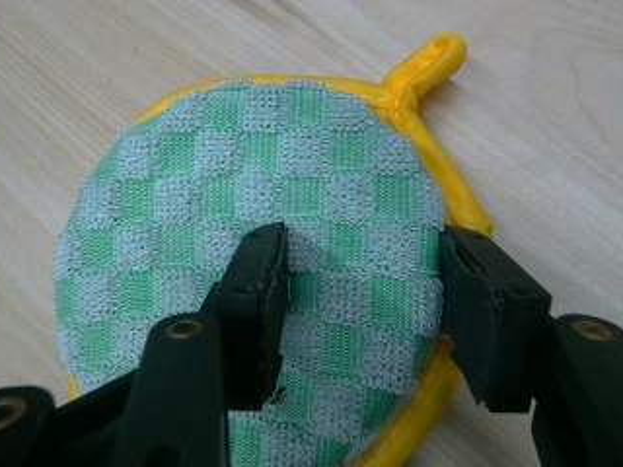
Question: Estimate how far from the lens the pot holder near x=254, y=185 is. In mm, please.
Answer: 106 mm from the camera.

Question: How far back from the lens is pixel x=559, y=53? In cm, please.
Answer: 12.5 cm from the camera.

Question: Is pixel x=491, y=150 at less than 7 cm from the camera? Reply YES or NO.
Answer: NO

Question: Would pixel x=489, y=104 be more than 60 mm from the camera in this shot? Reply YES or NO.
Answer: YES

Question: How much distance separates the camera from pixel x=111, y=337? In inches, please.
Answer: Around 3.9 in.

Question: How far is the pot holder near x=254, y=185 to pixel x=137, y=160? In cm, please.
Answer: Approximately 3.3 cm.

